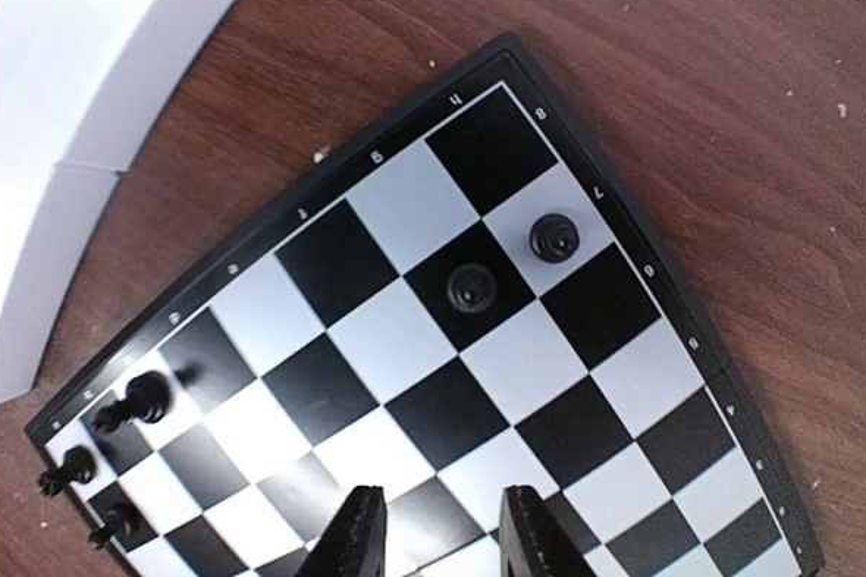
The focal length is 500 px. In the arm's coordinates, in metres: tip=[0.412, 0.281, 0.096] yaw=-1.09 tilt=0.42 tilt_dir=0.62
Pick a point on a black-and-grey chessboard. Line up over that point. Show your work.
Black-and-grey chessboard: at (314, 351)
Going straight down, the gripper lands at: (454, 408)
Error right in the image ≈ -0.046 m
Error up in the image ≈ 0.020 m
Image right, in the arm's axes = (cos(yaw), sin(yaw)) = (cos(-1.09), sin(-1.09)) = (0.462, -0.887)
Image up, in the arm's axes = (-sin(yaw), cos(yaw)) = (0.887, 0.462)
Move = error right * image right + error up * image up = -0.046 * (0.462, -0.887) + 0.020 * (0.887, 0.462) = (-0.004, 0.050) m
New position = tip + move = (0.412, 0.281) + (-0.004, 0.050) = (0.408, 0.331) m
Distance to move = sqrt((-0.004)^2 + 0.050^2) = 0.050 m
Lined up before moving (within 0.02 m)? 0.050 >= 0.02, so no
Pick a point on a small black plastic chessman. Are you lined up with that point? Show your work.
Small black plastic chessman: at (79, 467)
Going straight down, the gripper lands at: (454, 408)
Error right in the image ≈ -0.162 m
Error up in the image ≈ -0.041 m
Image right, in the arm's axes = (cos(yaw), sin(yaw)) = (cos(-1.09), sin(-1.09)) = (0.462, -0.887)
Image up, in the arm's axes = (-sin(yaw), cos(yaw)) = (0.887, 0.462)
Move = error right * image right + error up * image up = -0.162 * (0.462, -0.887) + (-0.041) * (0.887, 0.462) = (-0.111, 0.125) m
New position = tip + move = (0.412, 0.281) + (-0.111, 0.125) = (0.301, 0.406) m
Distance to move = sqrt((-0.111)^2 + 0.125^2) = 0.167 m
Lined up (within 0.02 m)? 0.167 >= 0.02, so no
